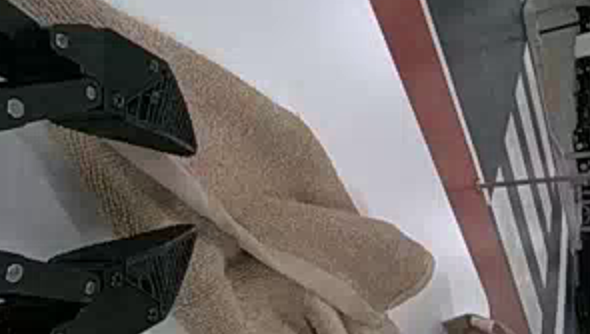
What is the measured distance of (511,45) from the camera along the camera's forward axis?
4773 millimetres

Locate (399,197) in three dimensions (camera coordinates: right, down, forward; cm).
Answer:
(10.6, 3.1, 43.1)

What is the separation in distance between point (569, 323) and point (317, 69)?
289.92 inches

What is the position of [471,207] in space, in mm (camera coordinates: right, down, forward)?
(1329, 301, 3133)

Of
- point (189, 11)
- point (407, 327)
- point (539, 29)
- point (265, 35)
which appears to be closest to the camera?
point (189, 11)

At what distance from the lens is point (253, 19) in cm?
30.0

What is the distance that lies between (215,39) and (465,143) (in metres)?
3.19

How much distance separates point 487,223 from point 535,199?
1996 millimetres

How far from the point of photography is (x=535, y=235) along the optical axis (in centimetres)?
472.6

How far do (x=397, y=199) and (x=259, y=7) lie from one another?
226 mm

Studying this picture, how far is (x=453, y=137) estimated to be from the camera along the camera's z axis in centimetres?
297.9

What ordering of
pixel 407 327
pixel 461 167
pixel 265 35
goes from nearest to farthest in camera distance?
1. pixel 265 35
2. pixel 407 327
3. pixel 461 167

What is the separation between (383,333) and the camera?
0.35 m

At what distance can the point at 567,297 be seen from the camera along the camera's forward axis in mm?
5996

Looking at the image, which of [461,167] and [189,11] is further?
[461,167]

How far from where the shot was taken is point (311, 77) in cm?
34.1

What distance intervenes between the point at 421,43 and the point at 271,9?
260.7 cm

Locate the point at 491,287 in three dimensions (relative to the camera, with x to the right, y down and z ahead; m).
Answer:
(1.589, 0.974, 3.309)

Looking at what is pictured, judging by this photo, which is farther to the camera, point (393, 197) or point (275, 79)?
point (393, 197)

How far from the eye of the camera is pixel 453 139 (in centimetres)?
297.5

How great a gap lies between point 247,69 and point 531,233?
5094mm

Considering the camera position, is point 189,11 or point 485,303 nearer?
point 189,11

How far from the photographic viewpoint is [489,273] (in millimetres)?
3315
